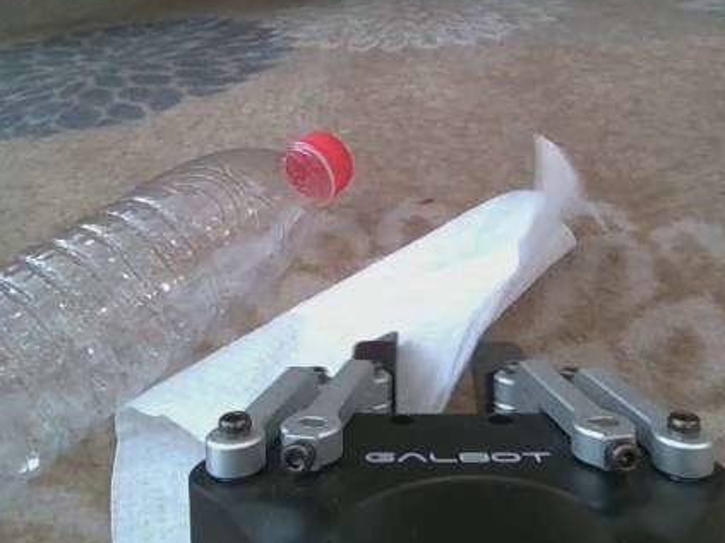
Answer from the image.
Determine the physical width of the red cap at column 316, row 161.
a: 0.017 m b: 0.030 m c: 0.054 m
b: 0.030 m
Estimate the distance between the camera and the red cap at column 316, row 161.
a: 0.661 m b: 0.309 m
b: 0.309 m
